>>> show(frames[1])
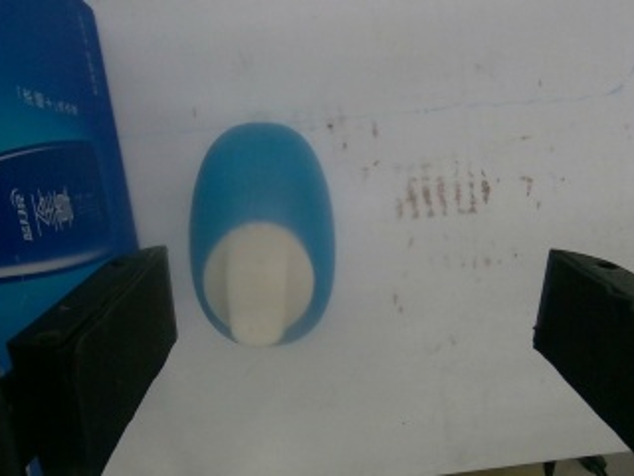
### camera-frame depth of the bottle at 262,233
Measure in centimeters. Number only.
12.8

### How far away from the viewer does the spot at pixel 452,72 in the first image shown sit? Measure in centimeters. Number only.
30.5

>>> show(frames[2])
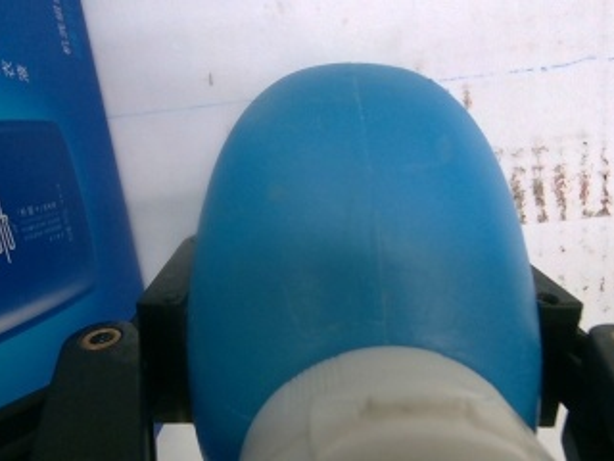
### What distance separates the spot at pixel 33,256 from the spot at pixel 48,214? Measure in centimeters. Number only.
1.8

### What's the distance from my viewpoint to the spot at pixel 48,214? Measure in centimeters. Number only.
14.6

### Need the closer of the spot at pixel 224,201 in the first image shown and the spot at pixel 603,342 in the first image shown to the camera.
spot at pixel 603,342 in the first image shown

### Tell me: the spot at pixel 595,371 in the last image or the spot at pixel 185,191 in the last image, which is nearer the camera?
spot at pixel 595,371 in the last image

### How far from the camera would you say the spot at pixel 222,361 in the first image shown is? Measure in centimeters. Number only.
33.3

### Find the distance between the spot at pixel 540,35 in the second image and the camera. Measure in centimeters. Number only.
20.1

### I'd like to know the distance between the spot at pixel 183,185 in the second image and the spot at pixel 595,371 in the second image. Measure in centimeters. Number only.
18.9

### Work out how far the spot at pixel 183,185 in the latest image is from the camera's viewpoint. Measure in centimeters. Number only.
21.3

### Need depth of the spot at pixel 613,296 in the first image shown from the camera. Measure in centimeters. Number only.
7.5

